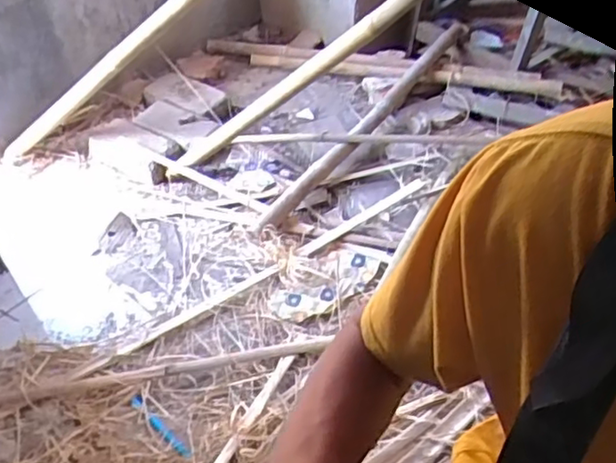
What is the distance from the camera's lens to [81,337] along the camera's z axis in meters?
1.20

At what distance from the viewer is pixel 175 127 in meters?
1.59

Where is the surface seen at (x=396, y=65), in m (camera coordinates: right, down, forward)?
(0.239, -0.449, 1.766)

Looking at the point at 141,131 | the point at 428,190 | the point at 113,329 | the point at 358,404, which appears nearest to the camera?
the point at 358,404

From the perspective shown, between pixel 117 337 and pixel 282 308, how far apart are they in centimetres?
30.6

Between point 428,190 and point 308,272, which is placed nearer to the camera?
point 308,272

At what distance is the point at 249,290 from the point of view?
1244 millimetres

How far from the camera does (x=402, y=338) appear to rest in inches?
18.68

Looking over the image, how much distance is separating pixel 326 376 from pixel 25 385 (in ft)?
2.64

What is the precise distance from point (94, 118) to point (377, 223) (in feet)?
2.70

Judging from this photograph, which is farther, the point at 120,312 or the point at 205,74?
the point at 205,74

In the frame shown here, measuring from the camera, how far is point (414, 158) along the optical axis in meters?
1.49

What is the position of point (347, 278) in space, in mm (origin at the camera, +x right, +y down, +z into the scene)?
(76, 90, 1254)

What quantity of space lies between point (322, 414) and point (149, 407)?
67.9cm

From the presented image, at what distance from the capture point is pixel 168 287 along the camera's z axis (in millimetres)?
1276

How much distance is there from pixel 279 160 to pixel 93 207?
0.46 meters

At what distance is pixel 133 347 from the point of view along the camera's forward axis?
116.3cm

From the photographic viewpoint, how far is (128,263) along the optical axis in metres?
1.32

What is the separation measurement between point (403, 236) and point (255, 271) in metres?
0.31

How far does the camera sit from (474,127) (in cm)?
160.0

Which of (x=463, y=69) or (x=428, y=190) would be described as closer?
(x=428, y=190)

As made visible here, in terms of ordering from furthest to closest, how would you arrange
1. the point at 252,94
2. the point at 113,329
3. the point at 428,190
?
the point at 252,94 > the point at 428,190 > the point at 113,329

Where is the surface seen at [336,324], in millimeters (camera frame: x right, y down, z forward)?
(53, 169, 1186)
